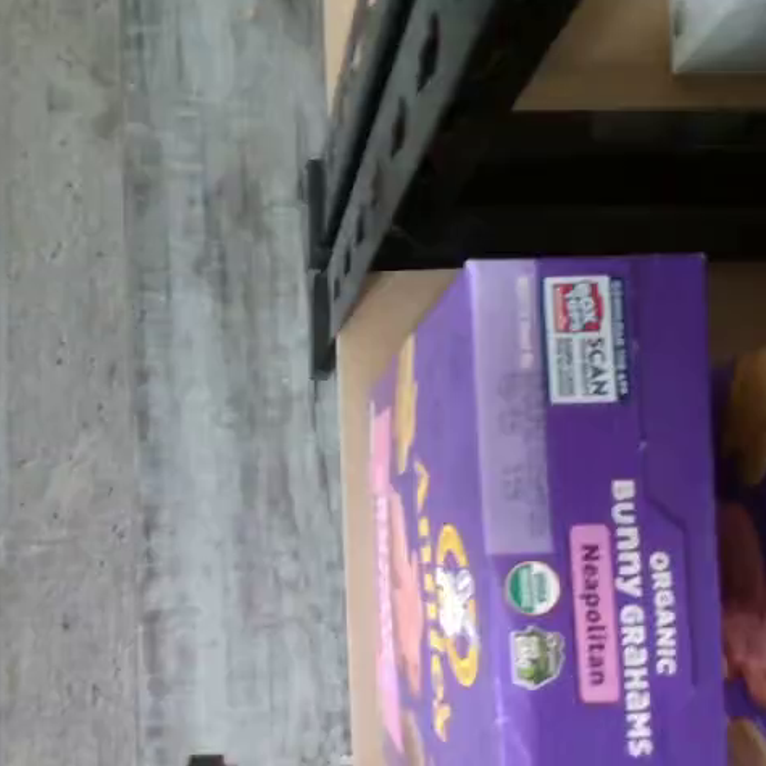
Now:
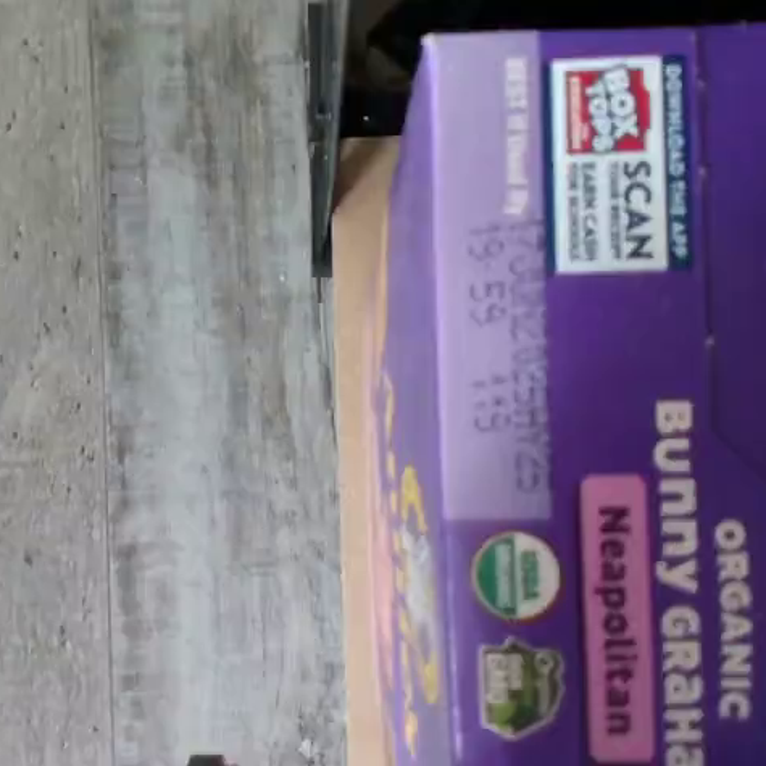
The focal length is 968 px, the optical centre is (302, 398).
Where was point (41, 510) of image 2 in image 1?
[77, 581]
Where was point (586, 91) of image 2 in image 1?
[565, 295]
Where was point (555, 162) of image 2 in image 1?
[548, 337]
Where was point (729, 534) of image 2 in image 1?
[659, 560]
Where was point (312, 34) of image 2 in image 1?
[311, 183]
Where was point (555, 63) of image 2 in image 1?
[547, 279]
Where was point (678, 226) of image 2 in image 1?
[621, 376]
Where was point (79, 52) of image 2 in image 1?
[115, 193]
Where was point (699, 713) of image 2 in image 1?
[645, 670]
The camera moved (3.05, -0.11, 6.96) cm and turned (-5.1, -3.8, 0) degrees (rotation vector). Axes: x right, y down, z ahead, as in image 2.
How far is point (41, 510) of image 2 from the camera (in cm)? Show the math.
Match in image 1: (77, 581)
Lens distortion: small
With the camera's turn undone = (77, 581) rotated by (5.1, 3.8, 0) degrees = (146, 491)
Disparity in x = 146 - 41 = 105 px
Pixels from centre = 146 - 302 = -156 px
Depth = (focal length · move right - pixels from centre · move ahead) / disparity = (968 · 3.05 - (-156) · 6.96) / 105 = (2952.4 - (-1085.76)) / 105 = 4038.16 / 105 = 38.5 cm
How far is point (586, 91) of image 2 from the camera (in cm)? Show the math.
Match in image 1: (565, 295)
Lens distortion: small
With the camera's turn undone = (565, 295) rotated by (5.1, 3.8, 0) degrees = (640, 204)
Disparity in y = 204 - 91 = 113 px
Pixels from centre = 204 - 398 = -194 px
Depth = (focal length · move down - pixels from centre · move ahead) / disparity = (968 · (-0.11) - (-194) · 6.96) / 113 = (-106.48 - (-1350.24)) / 113 = 1243.76 / 113 = 11.0 cm
